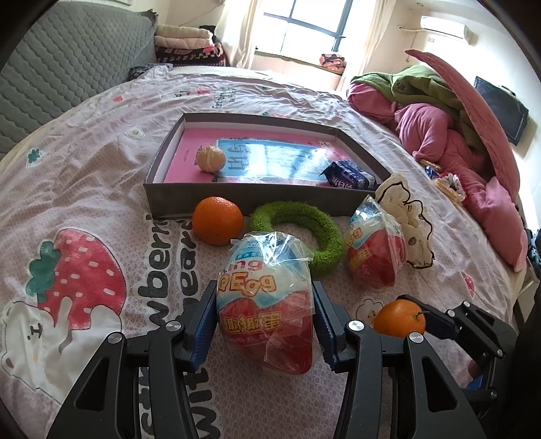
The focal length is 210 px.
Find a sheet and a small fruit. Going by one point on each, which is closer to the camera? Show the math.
Sheet: at (126, 272), depth ≈ 12.2 cm
Small fruit: at (216, 218), depth ≈ 14.8 cm
Comparison: 12.2 < 14.8
Closer to the camera: sheet
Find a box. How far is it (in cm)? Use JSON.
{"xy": [175, 191], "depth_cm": 15.9}
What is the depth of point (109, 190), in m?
0.186
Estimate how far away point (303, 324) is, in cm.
8.5
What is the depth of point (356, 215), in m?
0.160
